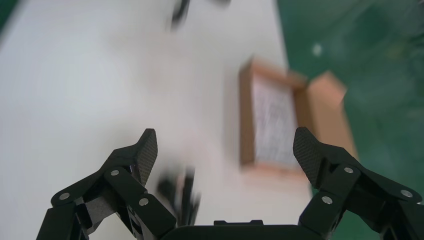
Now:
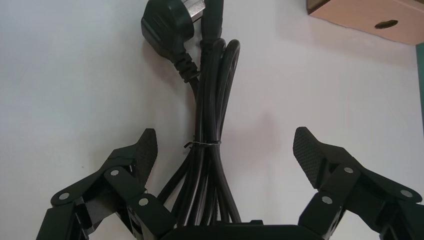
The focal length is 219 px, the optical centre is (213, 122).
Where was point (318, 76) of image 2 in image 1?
[258, 199]
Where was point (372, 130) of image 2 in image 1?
hidden
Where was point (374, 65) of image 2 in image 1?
[294, 187]
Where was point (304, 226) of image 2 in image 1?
on the gripper
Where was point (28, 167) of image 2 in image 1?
out of view
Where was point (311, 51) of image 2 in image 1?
[253, 184]
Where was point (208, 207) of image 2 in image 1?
out of view
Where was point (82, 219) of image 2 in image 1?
on the gripper
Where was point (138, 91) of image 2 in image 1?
hidden
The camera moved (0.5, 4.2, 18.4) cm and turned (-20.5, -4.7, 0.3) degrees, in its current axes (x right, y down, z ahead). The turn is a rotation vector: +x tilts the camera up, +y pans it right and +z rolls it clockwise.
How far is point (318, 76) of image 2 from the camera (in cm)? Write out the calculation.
Same point in image 1: (258, 199)
Lens distortion: small
Without the rotation = (258, 199) rotated by (20.5, 4.7, -0.3) degrees = (274, 118)
Parallax in x = 274 - 318 = -44 px
Pixels from centre = 274 - 213 = 61 px
Depth = (focal length * move right - pixels from centre * move ahead) / parallax = (219 * 0.5 - 61 * 18.4) / (-44) = (109.5 - 1122.4) / (-44) = -1012.9 / (-44) = 23.0 cm
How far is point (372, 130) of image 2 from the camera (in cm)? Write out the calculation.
Same point in image 1: hidden, so can't triangulate
Depth ~ 26.3 cm
